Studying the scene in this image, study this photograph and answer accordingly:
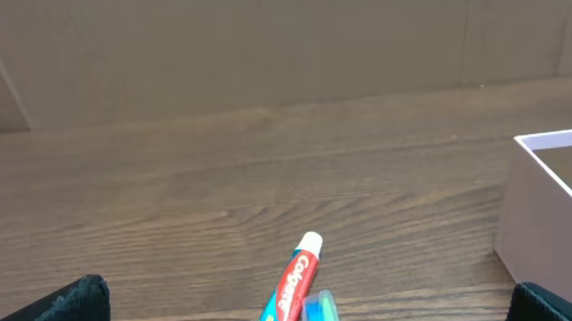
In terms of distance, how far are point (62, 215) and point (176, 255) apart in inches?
6.35

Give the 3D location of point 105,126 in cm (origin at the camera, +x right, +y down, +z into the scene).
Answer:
(-26.9, -5.2, 62.9)

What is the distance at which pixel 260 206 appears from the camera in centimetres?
40.7

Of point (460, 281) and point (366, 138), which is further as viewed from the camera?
point (366, 138)

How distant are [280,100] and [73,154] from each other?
292mm

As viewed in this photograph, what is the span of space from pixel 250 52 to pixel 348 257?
347 millimetres

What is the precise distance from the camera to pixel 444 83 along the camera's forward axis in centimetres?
59.0

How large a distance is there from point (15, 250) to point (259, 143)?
0.894 feet

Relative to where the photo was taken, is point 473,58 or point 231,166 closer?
point 231,166

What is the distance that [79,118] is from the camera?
2.070ft

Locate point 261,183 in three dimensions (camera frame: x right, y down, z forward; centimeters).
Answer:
(-2.6, 2.5, 44.2)

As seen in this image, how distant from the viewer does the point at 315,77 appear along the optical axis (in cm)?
58.9

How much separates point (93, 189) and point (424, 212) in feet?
1.19

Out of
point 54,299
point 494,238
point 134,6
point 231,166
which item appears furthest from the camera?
point 134,6

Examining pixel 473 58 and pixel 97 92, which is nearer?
pixel 473 58

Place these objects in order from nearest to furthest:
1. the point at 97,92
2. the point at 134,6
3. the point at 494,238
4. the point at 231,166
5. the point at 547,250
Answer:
the point at 547,250 → the point at 494,238 → the point at 231,166 → the point at 134,6 → the point at 97,92

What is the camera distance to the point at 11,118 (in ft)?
2.09

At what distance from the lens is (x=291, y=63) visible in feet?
1.90

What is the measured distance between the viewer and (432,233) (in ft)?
1.12

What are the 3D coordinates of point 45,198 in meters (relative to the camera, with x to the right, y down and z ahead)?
(-0.268, 0.043, 0.473)

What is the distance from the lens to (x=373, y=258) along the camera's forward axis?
0.33 metres

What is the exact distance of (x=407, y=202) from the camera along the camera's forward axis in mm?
382

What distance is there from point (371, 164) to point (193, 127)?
270 mm
